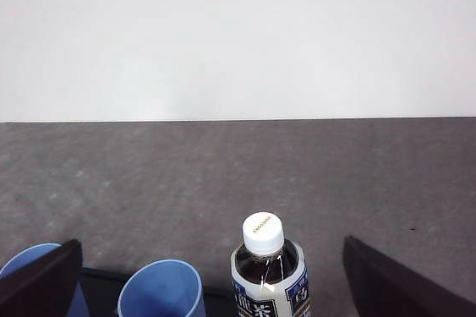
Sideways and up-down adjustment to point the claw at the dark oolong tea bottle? It needs 44 millimetres right and 125 millimetres down.
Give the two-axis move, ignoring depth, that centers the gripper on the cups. About 51 millimetres left and 233 millimetres down.
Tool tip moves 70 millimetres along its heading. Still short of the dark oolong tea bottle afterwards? yes
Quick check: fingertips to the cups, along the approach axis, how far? About 232 millimetres, forward only.
